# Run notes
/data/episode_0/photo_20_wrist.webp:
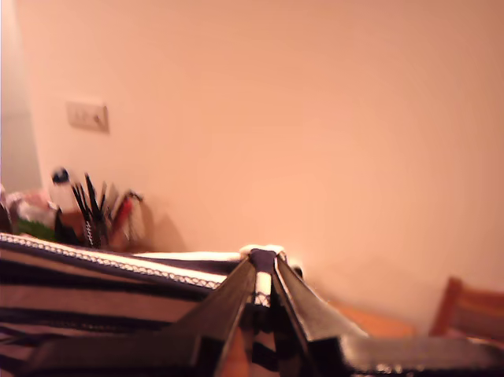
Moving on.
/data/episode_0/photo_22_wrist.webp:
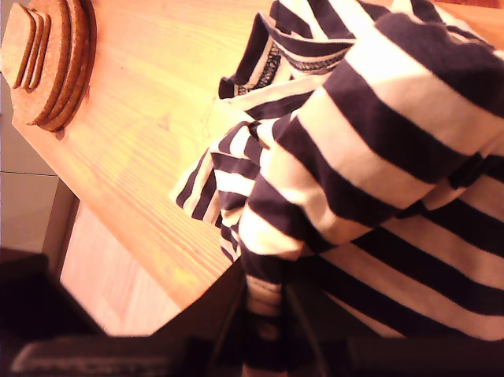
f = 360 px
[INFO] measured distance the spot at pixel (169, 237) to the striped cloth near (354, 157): 25.1 centimetres
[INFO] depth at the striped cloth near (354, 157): 9.5 centimetres
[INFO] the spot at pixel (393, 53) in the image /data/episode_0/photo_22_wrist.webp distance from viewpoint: 8.9 centimetres
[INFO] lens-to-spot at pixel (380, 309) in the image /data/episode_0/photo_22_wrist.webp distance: 13.6 centimetres
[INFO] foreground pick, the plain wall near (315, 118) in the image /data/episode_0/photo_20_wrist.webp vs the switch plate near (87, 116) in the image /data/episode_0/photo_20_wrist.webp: the plain wall
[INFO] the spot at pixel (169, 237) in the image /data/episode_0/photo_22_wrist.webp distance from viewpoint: 31.7 centimetres
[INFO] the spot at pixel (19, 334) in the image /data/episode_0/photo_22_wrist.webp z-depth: 12.2 centimetres
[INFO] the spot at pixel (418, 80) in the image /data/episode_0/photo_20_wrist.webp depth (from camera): 76.0 centimetres
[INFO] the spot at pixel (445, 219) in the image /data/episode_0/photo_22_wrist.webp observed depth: 13.8 centimetres
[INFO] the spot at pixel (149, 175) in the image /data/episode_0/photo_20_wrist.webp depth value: 111.9 centimetres
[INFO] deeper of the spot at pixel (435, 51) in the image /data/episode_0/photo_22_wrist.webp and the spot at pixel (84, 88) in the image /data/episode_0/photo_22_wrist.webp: the spot at pixel (84, 88) in the image /data/episode_0/photo_22_wrist.webp
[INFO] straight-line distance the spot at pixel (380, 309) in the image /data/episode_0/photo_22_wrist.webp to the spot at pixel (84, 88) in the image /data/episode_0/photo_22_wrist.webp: 44.2 centimetres
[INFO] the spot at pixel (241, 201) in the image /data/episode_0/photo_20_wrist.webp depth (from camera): 103.0 centimetres
